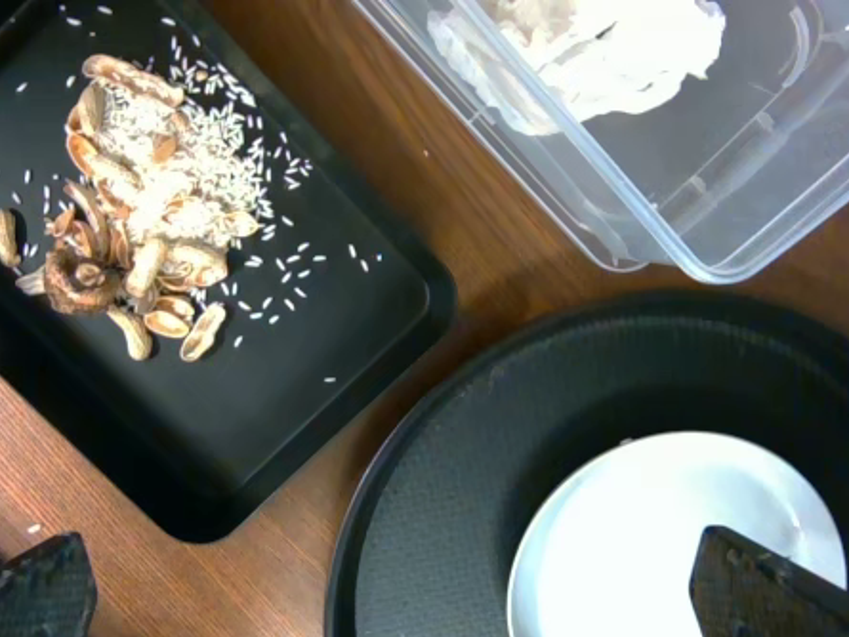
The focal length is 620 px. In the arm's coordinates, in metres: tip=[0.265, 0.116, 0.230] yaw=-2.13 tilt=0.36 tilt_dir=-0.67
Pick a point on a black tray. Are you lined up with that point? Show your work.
Black tray: at (199, 431)
Going straight down, the gripper lands at: (378, 366)
Gap right in the image ≈ -0.097 m
Gap up in the image ≈ -0.037 m
Image right, in the arm's axes = (cos(yaw), sin(yaw)) = (cos(-2.13), sin(-2.13)) = (-0.531, -0.848)
Image up, in the arm's axes = (-sin(yaw), cos(yaw)) = (0.848, -0.531)
Move = gap right × image right + gap up × image up = -0.097 × (-0.531, -0.848) + (-0.037) × (0.848, -0.531) = (0.020, 0.102) m
Target = tip + move = (0.265, 0.116) + (0.020, 0.102) = (0.285, 0.218) m
Distance to move = √(0.020² + 0.102²) = 0.104 m
Lined up (within 0.02 m)? 0.104 ≥ 0.02, so no
